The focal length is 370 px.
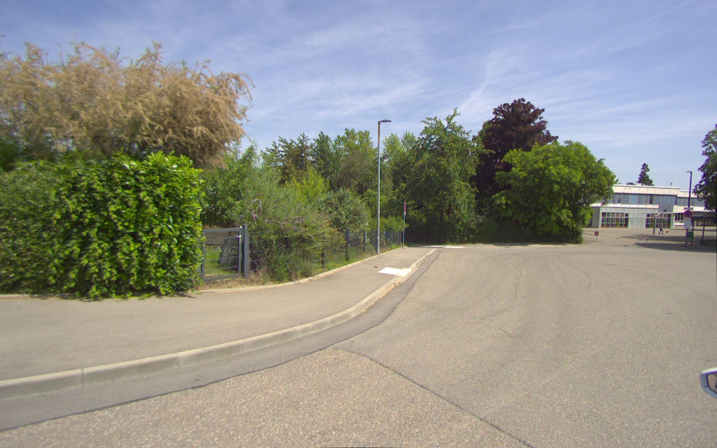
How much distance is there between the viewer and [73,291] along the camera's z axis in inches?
223

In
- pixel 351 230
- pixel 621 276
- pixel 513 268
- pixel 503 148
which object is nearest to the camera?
pixel 621 276

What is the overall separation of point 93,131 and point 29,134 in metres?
1.54

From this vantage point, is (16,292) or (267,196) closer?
(16,292)

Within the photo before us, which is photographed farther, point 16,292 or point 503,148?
point 503,148

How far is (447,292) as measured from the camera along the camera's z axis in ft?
28.1

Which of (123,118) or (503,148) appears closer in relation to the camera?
(123,118)

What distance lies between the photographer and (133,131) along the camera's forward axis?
6.23 meters

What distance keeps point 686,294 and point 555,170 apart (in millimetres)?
24909

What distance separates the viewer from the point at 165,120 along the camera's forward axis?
6384 mm

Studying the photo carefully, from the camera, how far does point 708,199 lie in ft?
102

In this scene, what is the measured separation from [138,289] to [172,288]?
508 millimetres

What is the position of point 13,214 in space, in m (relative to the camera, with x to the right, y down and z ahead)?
(-5.01, -0.17, 5.30)

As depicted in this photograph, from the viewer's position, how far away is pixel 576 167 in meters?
31.4

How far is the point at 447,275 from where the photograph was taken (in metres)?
11.3

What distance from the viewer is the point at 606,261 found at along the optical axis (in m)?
16.1

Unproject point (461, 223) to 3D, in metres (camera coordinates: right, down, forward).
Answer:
(9.35, -0.31, 34.35)

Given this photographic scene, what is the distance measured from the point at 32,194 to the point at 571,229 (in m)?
38.2

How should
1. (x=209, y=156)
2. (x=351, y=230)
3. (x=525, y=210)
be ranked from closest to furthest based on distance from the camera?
(x=209, y=156) < (x=351, y=230) < (x=525, y=210)

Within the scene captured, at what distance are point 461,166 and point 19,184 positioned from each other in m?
32.6

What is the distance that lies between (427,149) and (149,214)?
111ft

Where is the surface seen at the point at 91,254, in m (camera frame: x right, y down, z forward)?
(-4.05, 0.41, 5.52)

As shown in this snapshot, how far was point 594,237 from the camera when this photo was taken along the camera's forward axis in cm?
3496
